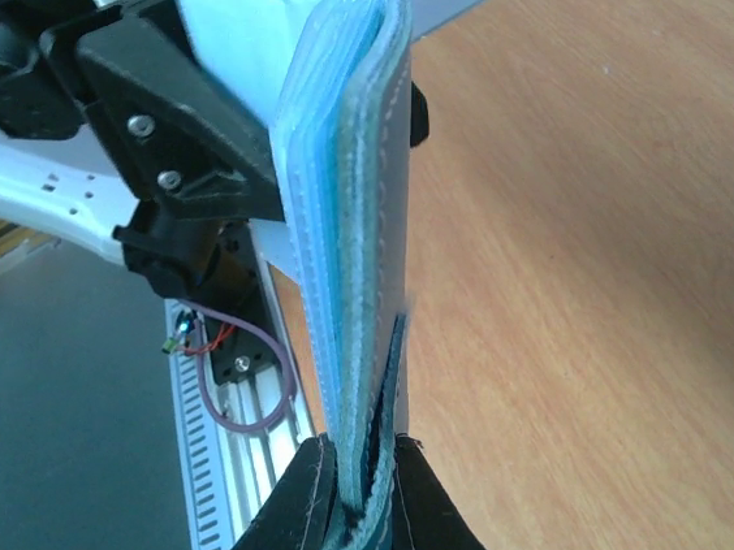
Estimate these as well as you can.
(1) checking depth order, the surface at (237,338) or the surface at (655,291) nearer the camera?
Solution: surface at (655,291)
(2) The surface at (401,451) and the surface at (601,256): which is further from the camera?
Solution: surface at (601,256)
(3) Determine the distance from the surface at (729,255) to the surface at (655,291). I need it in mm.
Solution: 58
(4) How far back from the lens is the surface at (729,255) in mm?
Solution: 379
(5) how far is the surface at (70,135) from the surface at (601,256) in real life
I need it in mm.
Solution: 383
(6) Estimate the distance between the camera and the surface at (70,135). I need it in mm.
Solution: 280
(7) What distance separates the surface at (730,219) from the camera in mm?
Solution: 392
